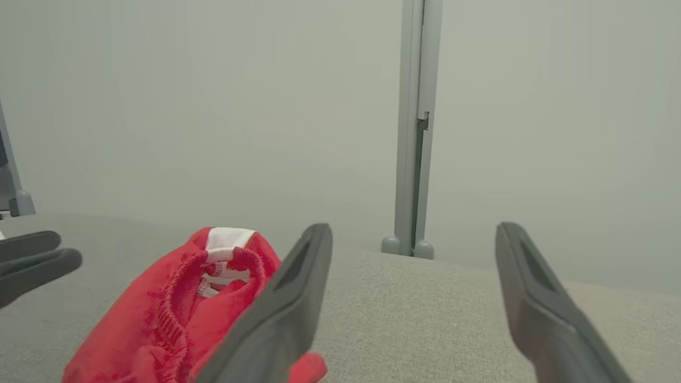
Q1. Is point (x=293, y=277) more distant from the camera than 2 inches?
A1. yep

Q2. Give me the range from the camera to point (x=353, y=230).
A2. Close to 35 inches.

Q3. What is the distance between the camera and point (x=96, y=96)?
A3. Depth: 39 inches.

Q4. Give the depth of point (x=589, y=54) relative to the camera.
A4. Its depth is about 24 inches.

